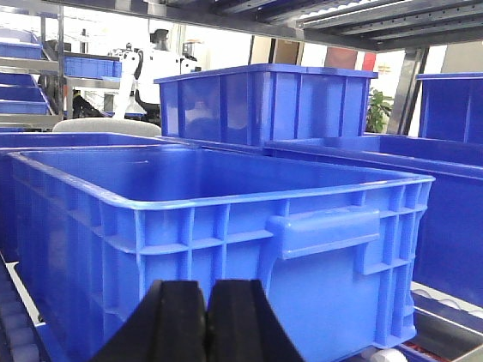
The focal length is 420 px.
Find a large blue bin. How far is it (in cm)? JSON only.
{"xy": [253, 105], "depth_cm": 82.3}
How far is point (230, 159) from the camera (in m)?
0.660
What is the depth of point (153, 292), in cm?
11.1
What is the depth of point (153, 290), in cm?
11.2
